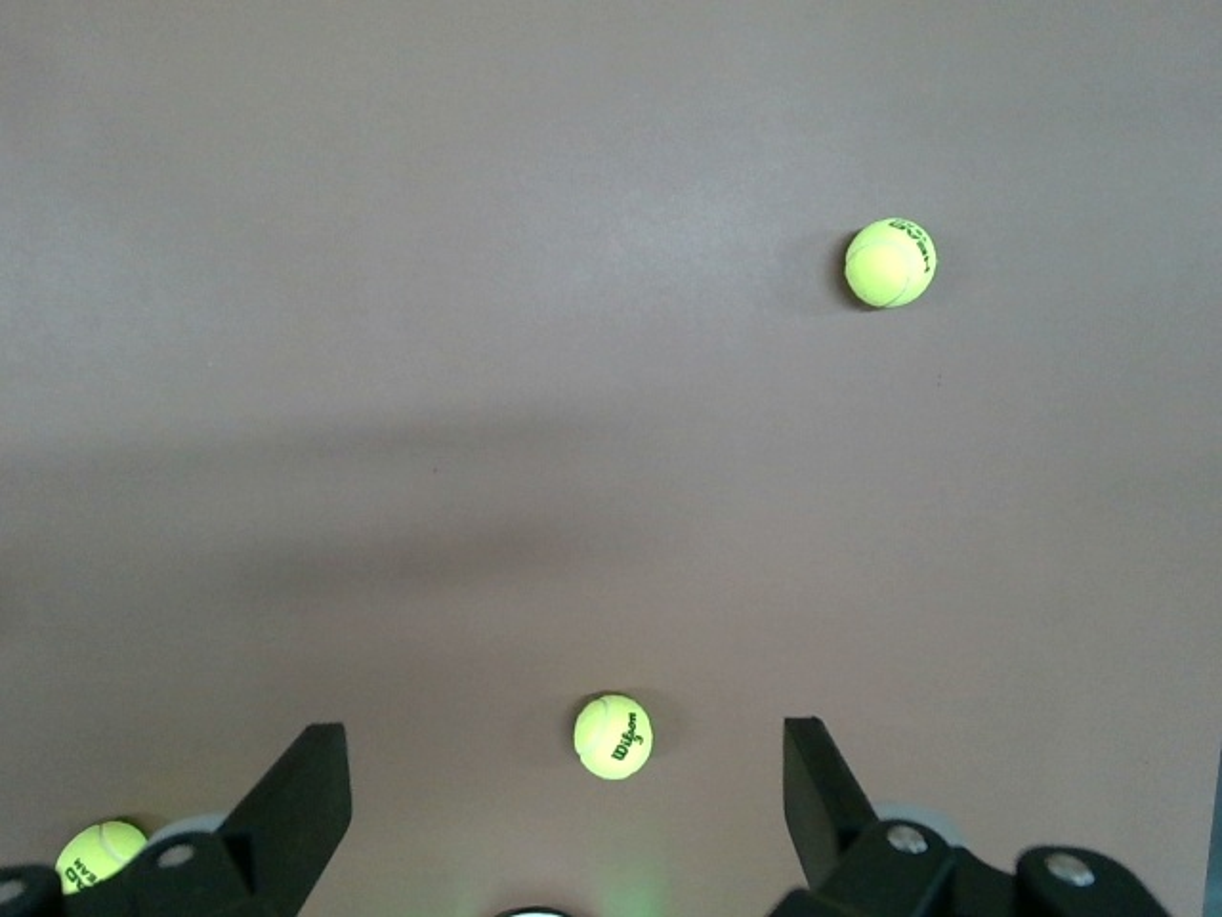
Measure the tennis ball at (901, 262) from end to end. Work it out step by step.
Actual span ≈ 6.5 cm
Edge pixels: (846, 262), (936, 262)
Span in pixels = 936 − 846 = 90 px
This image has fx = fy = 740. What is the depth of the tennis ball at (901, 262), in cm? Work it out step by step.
Distance = focal length × actual span ÷ span in pixels = 740 × 6.5 ÷ 90 = 53.4 cm
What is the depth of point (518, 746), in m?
0.676
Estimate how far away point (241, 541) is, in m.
0.627
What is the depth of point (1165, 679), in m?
0.691
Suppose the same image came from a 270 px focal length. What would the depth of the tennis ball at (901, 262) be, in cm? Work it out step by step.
Distance = focal length × actual span ÷ span in pixels = 270 × 6.5 ÷ 90 = 19.5 cm
